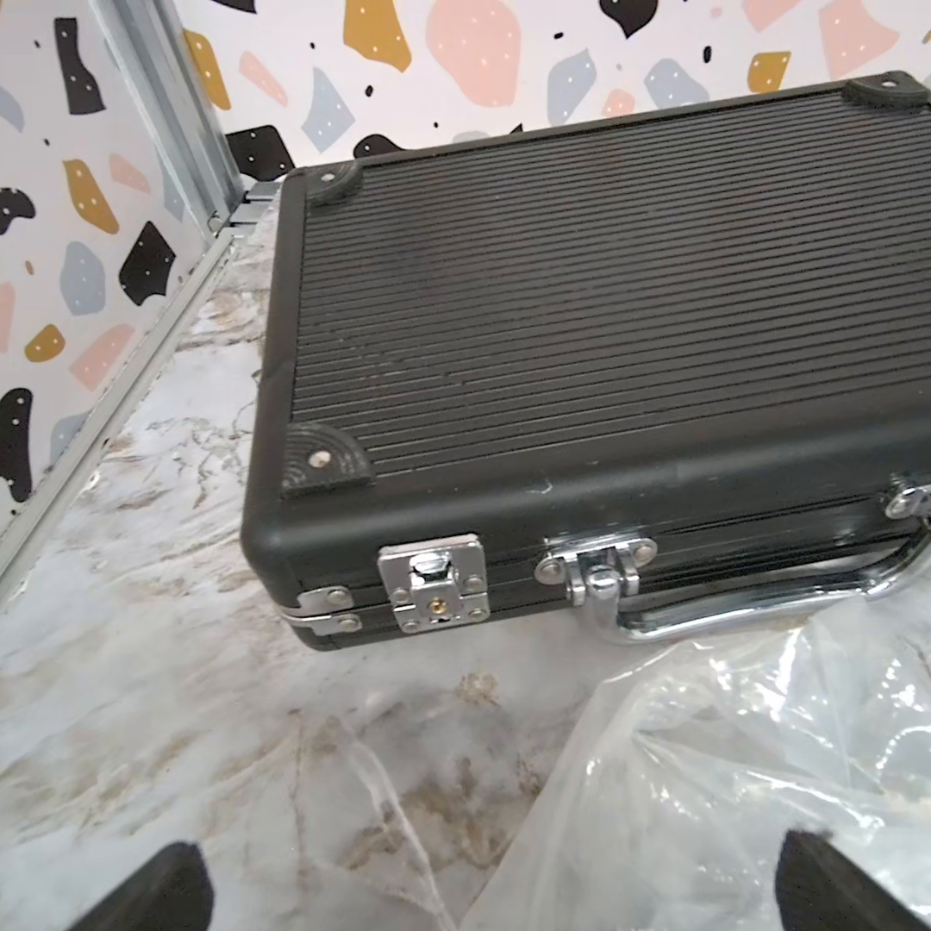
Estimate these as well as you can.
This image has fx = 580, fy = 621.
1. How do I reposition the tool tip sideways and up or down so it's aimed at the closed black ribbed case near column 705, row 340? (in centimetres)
6.4 cm right and 5.9 cm up should do it.
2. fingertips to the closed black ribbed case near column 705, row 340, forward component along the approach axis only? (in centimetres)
Looks like 11.7 cm.
